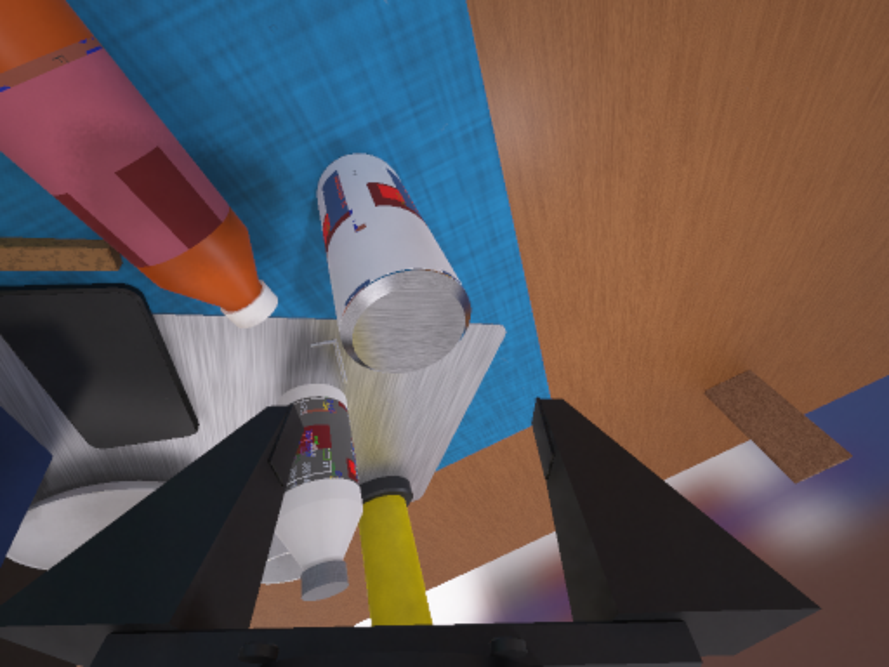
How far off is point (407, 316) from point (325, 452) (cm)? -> 19
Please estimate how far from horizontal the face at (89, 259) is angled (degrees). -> 1
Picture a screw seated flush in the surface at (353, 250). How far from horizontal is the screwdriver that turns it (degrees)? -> 0
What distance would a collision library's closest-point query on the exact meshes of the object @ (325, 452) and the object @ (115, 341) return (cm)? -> 6
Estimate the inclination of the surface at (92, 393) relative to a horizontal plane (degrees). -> 0
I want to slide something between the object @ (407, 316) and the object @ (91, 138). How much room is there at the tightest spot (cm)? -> 4
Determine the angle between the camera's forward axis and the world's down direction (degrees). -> 47
